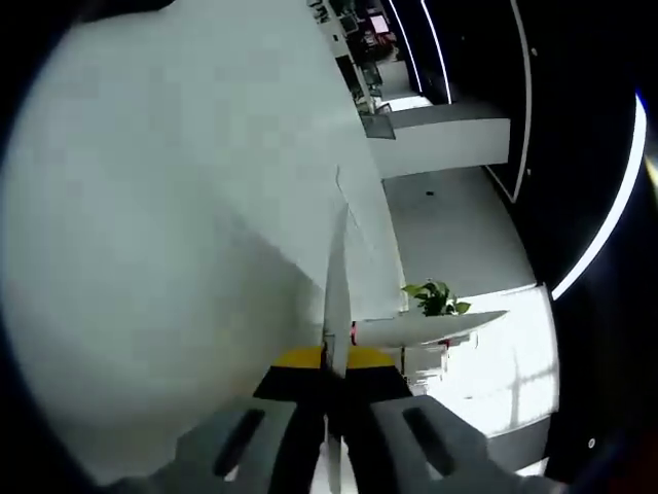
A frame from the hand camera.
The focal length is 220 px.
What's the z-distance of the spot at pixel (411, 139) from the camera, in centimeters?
approx. 228.7 centimeters
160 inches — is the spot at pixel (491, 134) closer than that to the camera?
yes
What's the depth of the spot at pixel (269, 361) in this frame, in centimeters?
approx. 14.2 centimeters
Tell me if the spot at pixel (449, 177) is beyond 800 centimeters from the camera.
no
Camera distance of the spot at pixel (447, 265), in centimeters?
approx. 246.9 centimeters
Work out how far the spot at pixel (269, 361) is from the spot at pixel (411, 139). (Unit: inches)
approx. 108.5 inches
